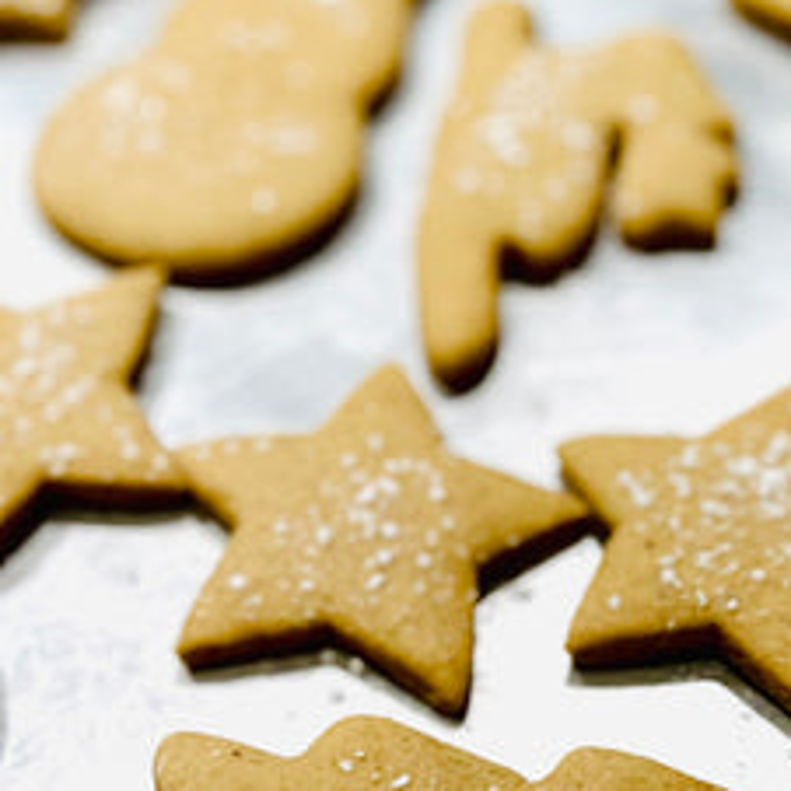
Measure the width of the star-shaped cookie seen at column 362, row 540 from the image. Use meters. That'd be about 0.049 meters.
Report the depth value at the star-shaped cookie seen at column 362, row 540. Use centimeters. Its depth is about 41.6 centimeters.
